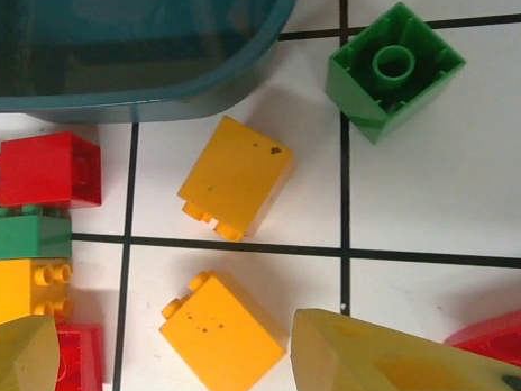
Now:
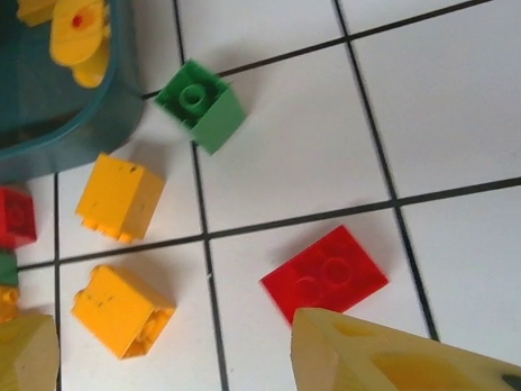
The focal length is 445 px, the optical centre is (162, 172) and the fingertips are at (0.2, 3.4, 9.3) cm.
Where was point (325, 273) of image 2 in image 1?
out of view
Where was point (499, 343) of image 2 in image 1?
out of view
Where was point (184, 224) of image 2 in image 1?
[316, 229]
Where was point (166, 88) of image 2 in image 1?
[352, 42]
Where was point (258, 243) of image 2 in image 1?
[422, 280]
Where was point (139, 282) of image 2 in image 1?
[253, 304]
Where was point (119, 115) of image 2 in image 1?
[259, 63]
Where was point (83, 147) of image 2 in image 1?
[201, 103]
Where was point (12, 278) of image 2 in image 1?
[66, 248]
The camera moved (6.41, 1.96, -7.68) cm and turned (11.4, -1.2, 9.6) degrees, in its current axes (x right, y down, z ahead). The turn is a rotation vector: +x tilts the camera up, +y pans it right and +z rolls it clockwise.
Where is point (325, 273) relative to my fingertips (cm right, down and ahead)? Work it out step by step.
Match in image 1: out of view, so can't triangulate
Estimated depth ≈ 20.3 cm
Right of the camera = (x - centre x) * depth / focal length = (325 - 162) * 20.3 / 445 = 7.4 cm
Down from the camera = (y - centre y) * depth / focal length = (273 - 172) * 20.3 / 445 = 4.6 cm
From the fingertips = (right, down, depth) - fingertips = (7.4, 4.6, 20.3) - (0.2, 3.4, 9.3) = (7.2, 1.2, 11.0) cm
Would closing now pinch that exact spot? no
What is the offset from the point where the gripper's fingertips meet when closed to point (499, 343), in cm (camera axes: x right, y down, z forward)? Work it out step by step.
Match in image 1: out of view, so can't triangulate
Estimated depth ≈ 18.9 cm
Right of the camera ≈ 14.5 cm
Down from the camera ≈ 7.4 cm
From the fingertips = (right, down, depth) - fingertips = (14.5, 7.4, 18.9) - (0.2, 3.4, 9.3) = (14.3, 4.0, 9.6) cm
Would closing now pinch that exact spot? no
